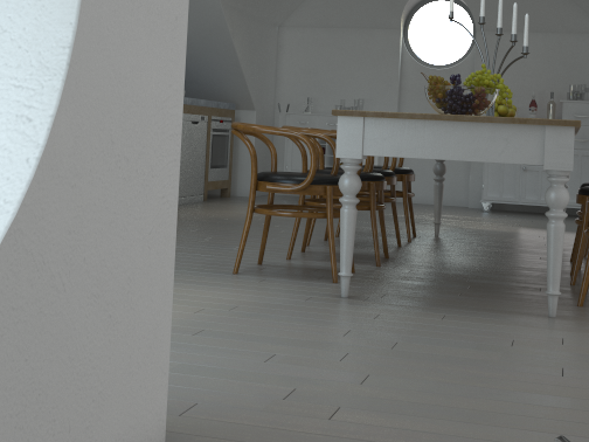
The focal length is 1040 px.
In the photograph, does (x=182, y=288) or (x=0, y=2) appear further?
(x=182, y=288)

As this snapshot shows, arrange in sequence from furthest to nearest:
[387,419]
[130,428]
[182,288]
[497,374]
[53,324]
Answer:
[182,288]
[497,374]
[387,419]
[130,428]
[53,324]

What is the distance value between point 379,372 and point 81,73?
5.37 feet

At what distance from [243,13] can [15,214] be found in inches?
347

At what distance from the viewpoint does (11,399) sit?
5.42 feet

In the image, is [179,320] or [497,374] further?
[179,320]

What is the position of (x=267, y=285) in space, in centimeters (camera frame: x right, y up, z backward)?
(-12, -29, -471)

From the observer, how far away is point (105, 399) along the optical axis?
6.56ft

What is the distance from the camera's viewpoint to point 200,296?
432 centimetres

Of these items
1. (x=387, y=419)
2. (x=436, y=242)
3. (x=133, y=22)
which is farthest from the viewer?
(x=436, y=242)

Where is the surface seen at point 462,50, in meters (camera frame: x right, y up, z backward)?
(7.37, 7.45, -45.08)

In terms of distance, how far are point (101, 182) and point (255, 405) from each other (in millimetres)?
981

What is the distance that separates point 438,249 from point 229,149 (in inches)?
170

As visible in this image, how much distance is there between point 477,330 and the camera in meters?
3.90

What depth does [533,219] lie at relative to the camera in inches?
388

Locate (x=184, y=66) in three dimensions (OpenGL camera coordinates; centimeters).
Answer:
(-24, 34, -225)

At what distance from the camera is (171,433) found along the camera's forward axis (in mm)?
2399

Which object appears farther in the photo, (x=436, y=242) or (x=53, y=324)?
(x=436, y=242)

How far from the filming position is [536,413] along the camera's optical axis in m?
2.76

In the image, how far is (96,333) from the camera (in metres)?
1.93

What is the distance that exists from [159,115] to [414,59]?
9380mm

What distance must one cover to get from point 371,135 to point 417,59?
7.08m

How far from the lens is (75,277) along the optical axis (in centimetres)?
183
